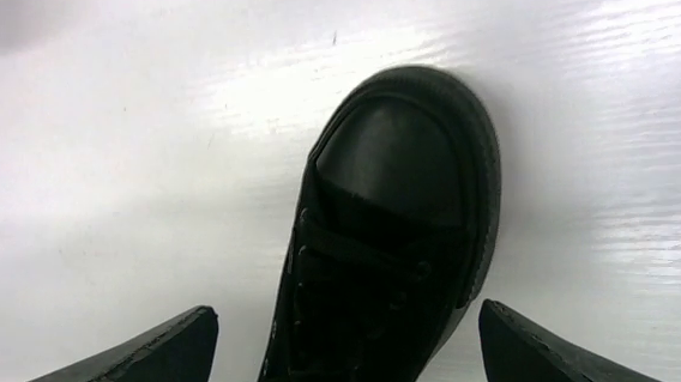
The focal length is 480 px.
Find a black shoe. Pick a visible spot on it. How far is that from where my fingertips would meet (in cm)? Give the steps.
Where the fingertips would meet: at (346, 315), depth ~ 14.9 cm
Black shoe: at (393, 235), depth ~ 18.4 cm
Forward = object depth - fingertip depth = 18.4 - 14.9 = 3.5 cm
Right of the fingertips ~ 1.7 cm
Down from the fingertips ~ -2.6 cm
Straight-line distance = sqrt(forward**2 + right**2 + down**2) = sqrt(3.5**2 + 1.7**2 + (-2.6)**2) = 4.7 cm
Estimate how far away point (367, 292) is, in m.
0.195
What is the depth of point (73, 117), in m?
0.280
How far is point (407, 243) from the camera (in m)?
0.185
